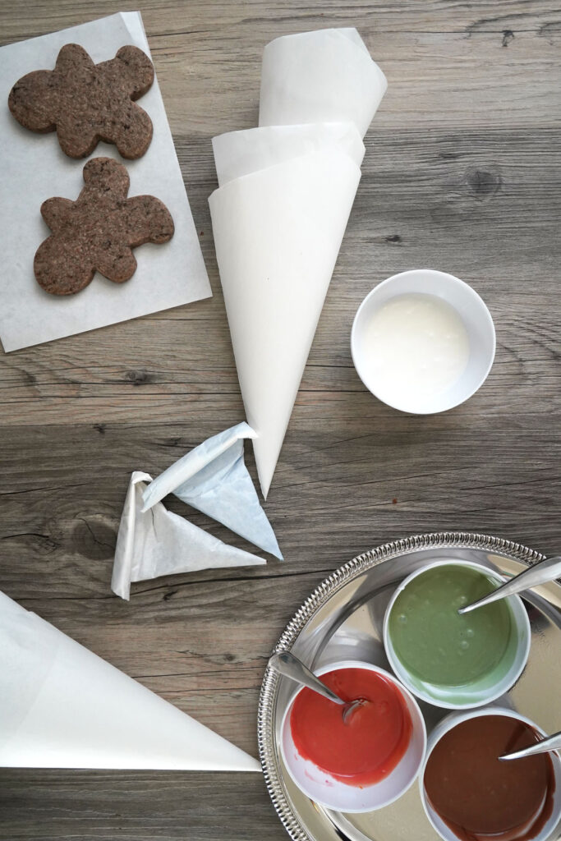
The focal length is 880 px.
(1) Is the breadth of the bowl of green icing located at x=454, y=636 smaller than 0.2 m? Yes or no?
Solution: Yes.
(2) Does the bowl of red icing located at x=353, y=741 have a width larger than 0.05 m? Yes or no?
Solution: Yes.
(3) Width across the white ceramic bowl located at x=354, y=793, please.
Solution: 0.092 m.
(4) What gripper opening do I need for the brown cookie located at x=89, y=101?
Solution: 0.069 m.
